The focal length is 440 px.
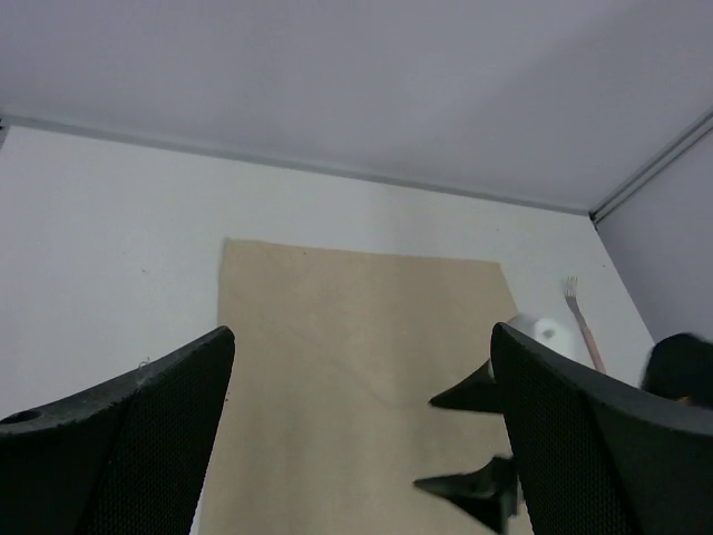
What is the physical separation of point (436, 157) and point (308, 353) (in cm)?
46.9

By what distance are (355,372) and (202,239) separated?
28.7cm

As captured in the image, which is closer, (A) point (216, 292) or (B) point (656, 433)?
(B) point (656, 433)

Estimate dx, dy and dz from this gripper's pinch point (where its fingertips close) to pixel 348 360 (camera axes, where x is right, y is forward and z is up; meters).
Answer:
(-0.018, 0.444, -0.104)

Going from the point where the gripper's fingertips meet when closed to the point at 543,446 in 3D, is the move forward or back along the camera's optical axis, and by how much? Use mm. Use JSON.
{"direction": "back", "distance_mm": 45}

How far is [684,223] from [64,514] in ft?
3.576

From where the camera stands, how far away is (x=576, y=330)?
78.4cm

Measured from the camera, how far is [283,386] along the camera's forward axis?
546mm

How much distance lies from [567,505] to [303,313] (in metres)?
0.531

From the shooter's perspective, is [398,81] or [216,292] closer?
[216,292]

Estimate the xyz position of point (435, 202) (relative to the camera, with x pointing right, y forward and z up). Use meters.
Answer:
(0.138, 0.840, 0.130)

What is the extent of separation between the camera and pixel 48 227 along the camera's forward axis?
0.555m

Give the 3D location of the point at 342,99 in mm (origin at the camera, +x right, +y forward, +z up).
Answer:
(-32, 699, 273)

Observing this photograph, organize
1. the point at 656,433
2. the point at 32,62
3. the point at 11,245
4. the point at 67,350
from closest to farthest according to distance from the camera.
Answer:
the point at 656,433
the point at 67,350
the point at 11,245
the point at 32,62

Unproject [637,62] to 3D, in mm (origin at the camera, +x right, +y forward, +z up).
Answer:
(457, 719, 345)

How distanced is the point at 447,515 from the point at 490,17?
0.671m

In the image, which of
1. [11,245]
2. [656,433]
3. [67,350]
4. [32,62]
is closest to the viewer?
[656,433]

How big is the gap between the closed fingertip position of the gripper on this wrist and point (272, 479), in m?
0.412

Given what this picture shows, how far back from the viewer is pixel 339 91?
0.686 metres

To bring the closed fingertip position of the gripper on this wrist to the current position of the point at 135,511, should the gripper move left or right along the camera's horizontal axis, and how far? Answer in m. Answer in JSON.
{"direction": "left", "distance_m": 0.043}

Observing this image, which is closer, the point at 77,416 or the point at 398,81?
the point at 77,416

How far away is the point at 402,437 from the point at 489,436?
5.28 inches

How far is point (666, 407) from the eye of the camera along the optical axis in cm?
8.0

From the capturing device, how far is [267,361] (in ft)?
1.826

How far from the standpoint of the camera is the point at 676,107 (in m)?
0.815

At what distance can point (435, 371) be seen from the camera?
632 mm

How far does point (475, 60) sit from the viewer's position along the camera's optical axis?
674 millimetres
